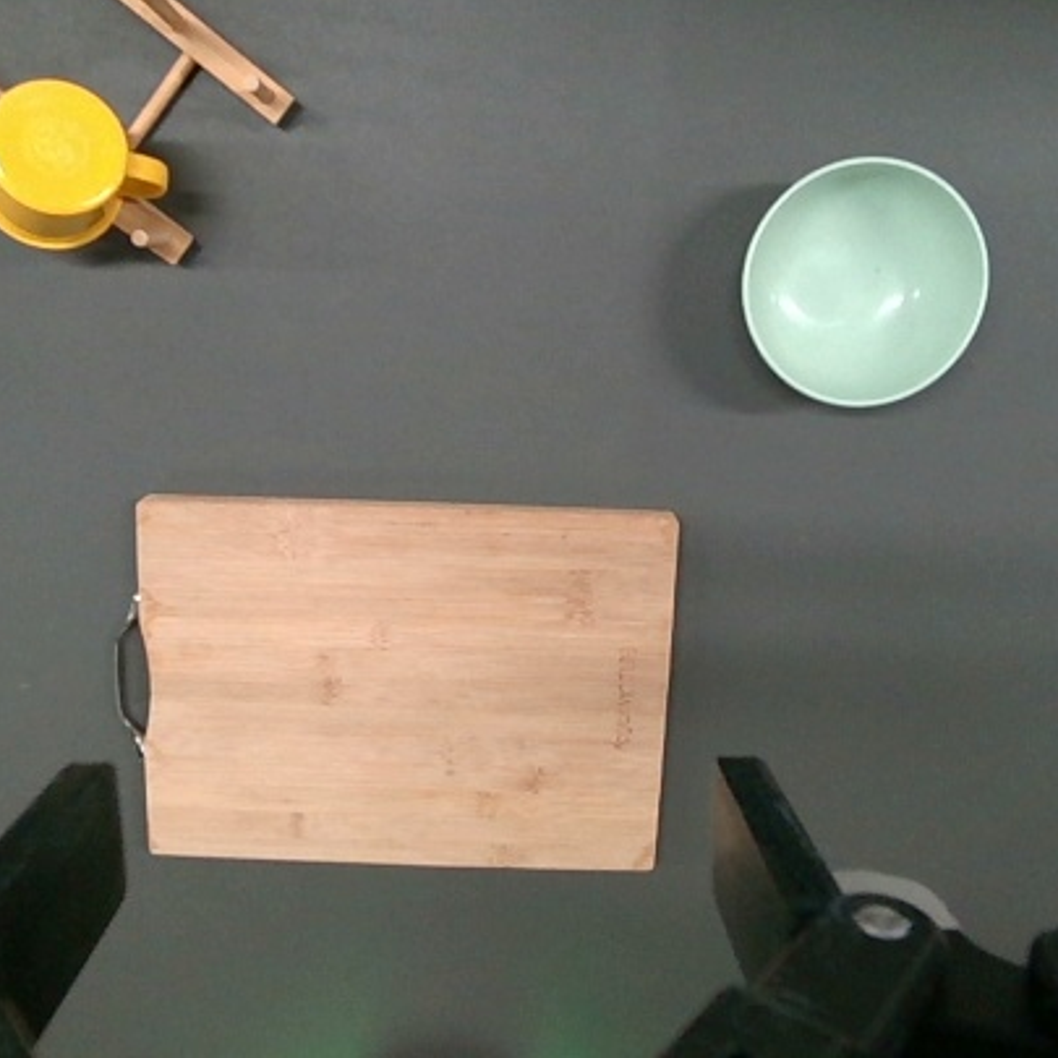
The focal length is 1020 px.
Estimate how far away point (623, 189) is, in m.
0.596
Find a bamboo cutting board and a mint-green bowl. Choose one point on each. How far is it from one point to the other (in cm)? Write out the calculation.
Bamboo cutting board: at (427, 685), depth ~ 63.5 cm
Mint-green bowl: at (868, 254), depth ~ 58.8 cm
Difference in the image plane ~ 36.9 cm
Depth difference = 63.5 - 58.8 = 4.7 cm
Total distance = sqrt(difference in the image plane**2 + depth difference**2) = sqrt(36.9**2 + 4.7**2) = 37.2 cm
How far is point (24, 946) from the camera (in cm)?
11.9
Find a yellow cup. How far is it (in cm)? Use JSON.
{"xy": [53, 168], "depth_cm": 49.0}
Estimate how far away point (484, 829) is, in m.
0.652
